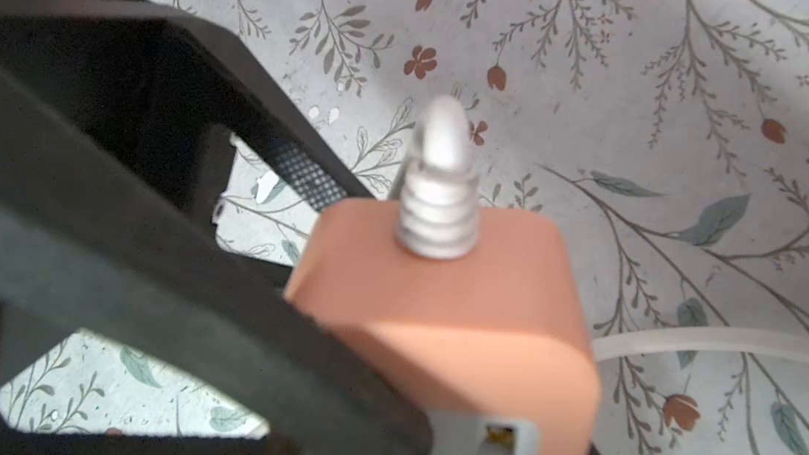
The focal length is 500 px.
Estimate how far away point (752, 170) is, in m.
0.191
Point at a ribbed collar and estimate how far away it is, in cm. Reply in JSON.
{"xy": [439, 209], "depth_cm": 7.3}
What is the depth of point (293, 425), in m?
0.060
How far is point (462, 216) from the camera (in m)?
0.074
